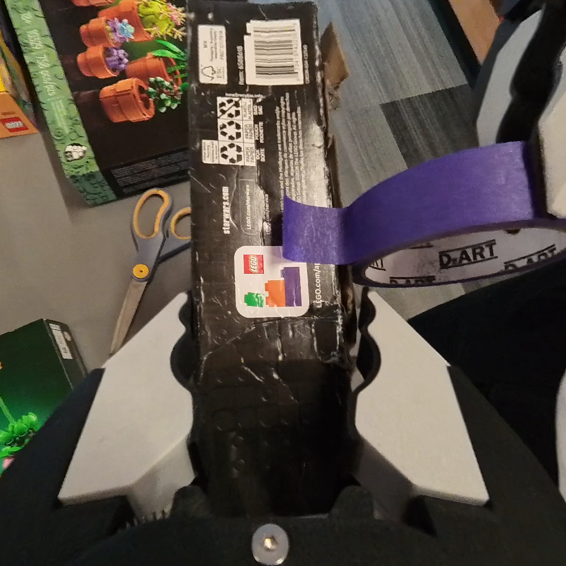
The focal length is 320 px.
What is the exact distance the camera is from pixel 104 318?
0.360 m

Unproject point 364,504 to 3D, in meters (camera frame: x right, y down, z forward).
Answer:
(0.015, 0.040, 0.054)

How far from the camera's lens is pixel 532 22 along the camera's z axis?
0.140 meters

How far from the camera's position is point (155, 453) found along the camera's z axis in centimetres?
6.3

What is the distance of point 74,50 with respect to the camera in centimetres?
38.0

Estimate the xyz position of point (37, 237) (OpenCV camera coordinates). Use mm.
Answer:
(-281, -48, 375)

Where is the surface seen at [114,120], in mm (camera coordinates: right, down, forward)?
(-180, -167, 364)

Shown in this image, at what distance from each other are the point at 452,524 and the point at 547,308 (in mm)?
376

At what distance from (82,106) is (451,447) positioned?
1.455 feet

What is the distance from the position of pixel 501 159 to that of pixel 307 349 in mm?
86

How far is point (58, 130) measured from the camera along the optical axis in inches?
13.88

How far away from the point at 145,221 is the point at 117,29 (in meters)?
0.207

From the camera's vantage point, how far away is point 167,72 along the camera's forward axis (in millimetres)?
390

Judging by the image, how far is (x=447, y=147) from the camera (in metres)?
1.403

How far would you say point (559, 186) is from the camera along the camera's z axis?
0.094 m

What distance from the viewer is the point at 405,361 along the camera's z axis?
90mm

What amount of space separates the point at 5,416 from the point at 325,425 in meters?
0.324

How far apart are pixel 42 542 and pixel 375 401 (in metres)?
0.070
